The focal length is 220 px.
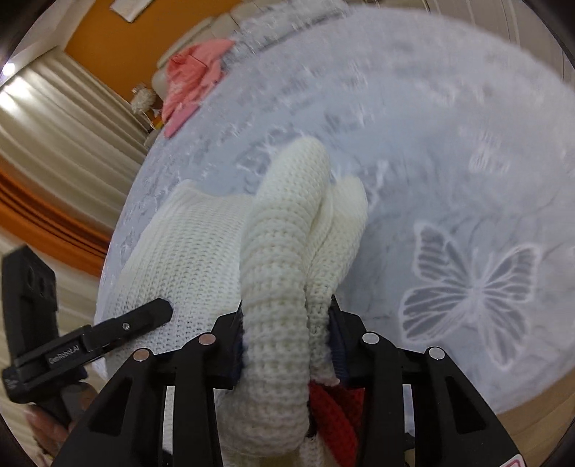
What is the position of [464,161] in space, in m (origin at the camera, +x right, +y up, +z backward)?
(0.199, 0.083, -0.186)

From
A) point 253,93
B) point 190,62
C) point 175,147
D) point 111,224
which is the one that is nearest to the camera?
point 253,93

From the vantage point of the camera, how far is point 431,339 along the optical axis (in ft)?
0.465

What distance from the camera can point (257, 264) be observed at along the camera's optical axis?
0.100 meters

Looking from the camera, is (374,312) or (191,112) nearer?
(374,312)

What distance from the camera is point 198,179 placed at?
488 millimetres

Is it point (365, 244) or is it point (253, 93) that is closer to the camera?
point (365, 244)

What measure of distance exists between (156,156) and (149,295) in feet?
3.622

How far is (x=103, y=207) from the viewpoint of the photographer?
4.418 feet

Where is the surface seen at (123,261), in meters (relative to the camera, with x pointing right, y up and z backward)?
(-0.519, -0.085, -0.571)

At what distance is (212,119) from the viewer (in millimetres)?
687

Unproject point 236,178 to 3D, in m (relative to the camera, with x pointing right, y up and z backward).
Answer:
(-0.092, 0.100, -0.392)

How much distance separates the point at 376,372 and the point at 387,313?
131 millimetres

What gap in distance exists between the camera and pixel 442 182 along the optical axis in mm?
194

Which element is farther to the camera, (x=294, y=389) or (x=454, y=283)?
(x=454, y=283)

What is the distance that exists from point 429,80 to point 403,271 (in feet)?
1.127

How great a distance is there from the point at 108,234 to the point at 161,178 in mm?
1140

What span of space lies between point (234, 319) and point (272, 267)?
2.9 cm

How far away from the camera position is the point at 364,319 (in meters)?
0.182

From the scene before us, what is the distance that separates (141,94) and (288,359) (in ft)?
8.426

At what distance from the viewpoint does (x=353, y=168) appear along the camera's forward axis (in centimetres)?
26.5

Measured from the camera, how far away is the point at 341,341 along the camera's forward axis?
8.0 cm

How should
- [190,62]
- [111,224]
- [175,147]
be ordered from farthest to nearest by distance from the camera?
[111,224] → [190,62] → [175,147]
